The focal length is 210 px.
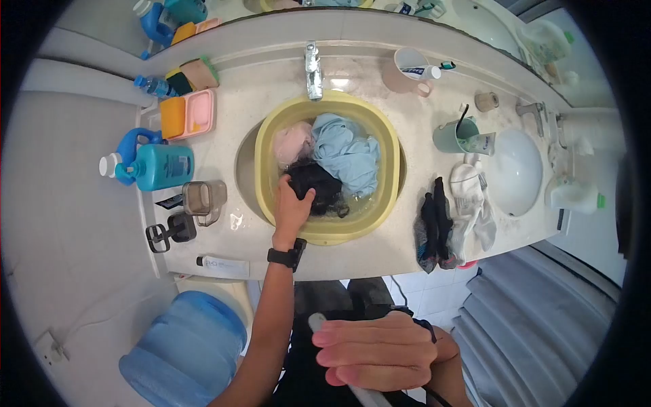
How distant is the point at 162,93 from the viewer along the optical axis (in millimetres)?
381

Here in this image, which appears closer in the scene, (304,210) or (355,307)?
(304,210)

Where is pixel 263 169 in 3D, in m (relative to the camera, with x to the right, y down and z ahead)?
(-0.123, -0.090, 0.486)

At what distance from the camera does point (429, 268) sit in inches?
19.23

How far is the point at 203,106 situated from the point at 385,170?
48.7 centimetres

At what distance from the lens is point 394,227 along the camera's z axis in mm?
496

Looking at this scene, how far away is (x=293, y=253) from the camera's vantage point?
0.38 meters

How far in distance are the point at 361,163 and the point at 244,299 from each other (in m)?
0.51

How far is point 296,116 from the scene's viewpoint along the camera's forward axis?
0.49m

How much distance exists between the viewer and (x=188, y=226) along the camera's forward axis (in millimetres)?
500

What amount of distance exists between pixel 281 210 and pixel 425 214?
0.34 metres

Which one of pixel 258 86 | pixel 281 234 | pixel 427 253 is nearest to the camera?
pixel 281 234

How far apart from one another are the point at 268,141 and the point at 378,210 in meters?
0.32

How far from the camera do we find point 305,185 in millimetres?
462

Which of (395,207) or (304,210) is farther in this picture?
(395,207)

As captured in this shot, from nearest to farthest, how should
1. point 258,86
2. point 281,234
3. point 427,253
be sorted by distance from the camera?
point 281,234
point 258,86
point 427,253

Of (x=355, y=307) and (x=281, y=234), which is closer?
(x=281, y=234)

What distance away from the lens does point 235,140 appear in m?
0.47

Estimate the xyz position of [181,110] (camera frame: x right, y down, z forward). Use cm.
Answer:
(-33.8, -24.4, 40.4)

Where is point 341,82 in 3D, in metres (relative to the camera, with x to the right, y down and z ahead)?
(0.063, -0.297, 0.432)

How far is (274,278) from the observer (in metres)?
0.36

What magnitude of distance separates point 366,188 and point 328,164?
0.378ft

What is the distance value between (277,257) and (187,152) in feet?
1.12
